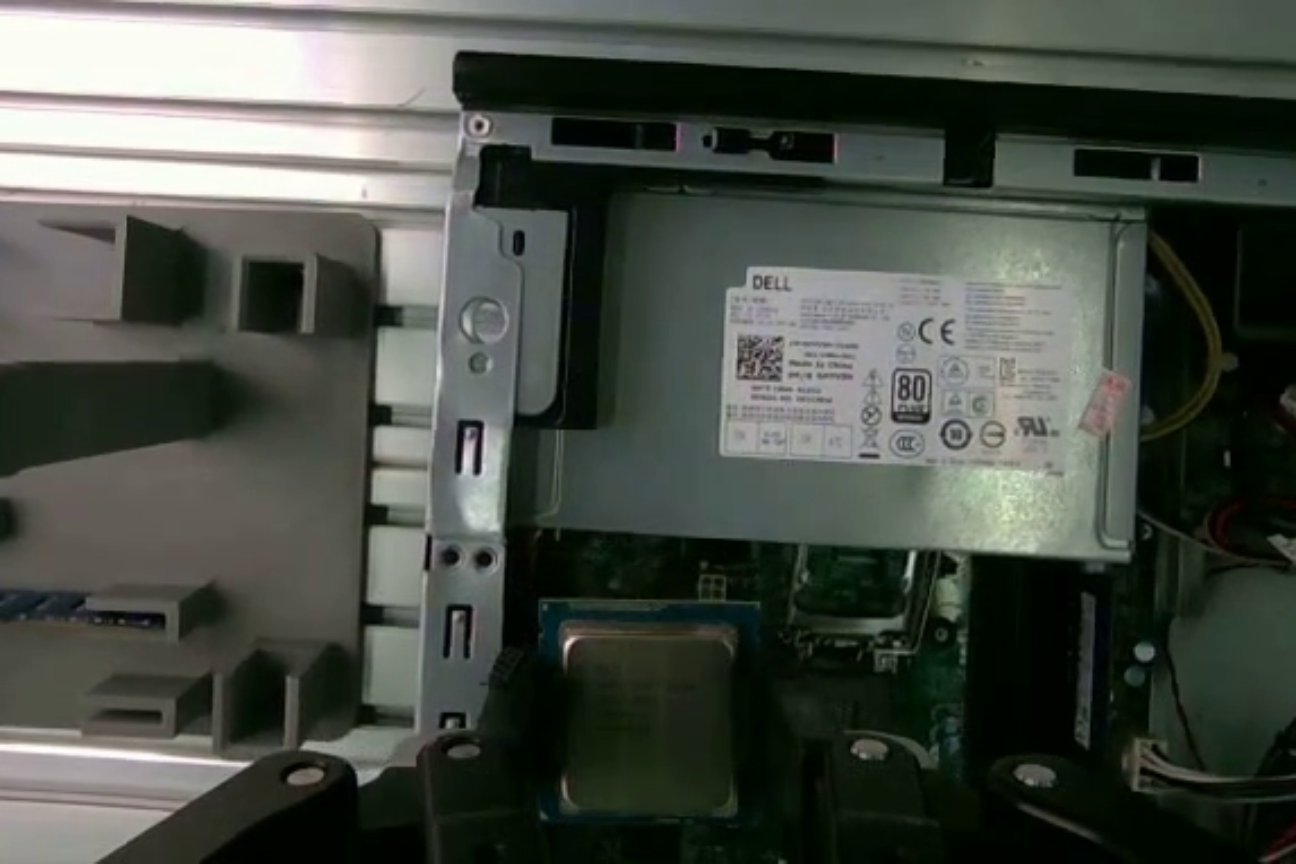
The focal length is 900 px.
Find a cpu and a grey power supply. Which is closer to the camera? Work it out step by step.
Cpu: at (645, 715), depth: about 14.8 cm
Grey power supply: at (867, 381), depth: about 19.8 cm
Comparison: 14.8 < 19.8
Closer to the camera: cpu
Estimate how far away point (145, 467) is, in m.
0.353
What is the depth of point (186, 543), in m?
0.351
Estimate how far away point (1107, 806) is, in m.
0.098
